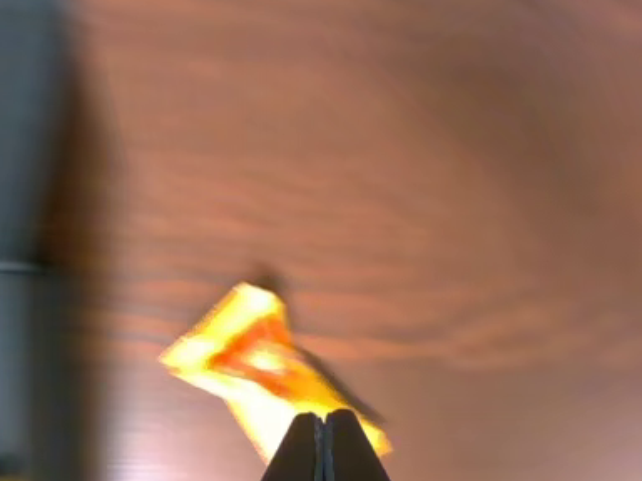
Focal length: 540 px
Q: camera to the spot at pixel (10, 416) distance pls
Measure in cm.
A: ~27.8 cm
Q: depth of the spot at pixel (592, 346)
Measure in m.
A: ~0.371 m
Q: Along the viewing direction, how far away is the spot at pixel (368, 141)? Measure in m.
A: ~0.356 m
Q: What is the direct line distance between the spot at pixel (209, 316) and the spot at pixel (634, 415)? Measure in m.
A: ~0.298 m
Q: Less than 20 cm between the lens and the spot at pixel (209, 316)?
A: nope
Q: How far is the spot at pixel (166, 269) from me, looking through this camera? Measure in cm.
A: ~32.9 cm
